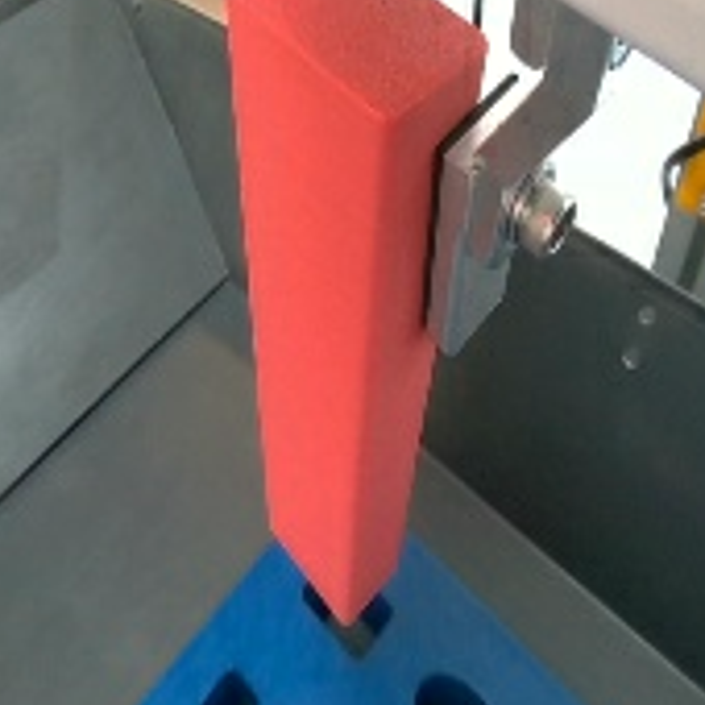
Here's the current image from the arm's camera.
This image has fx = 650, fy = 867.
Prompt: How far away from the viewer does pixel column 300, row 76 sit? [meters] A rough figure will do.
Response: 0.11m

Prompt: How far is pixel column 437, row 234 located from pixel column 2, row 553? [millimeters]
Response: 398mm

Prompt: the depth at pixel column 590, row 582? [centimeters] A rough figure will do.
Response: 38cm

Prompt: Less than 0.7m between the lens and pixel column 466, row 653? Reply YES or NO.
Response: YES

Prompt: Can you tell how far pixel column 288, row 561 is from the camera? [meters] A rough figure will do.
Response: 0.35m

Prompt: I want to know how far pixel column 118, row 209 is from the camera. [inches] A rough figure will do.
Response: 19in

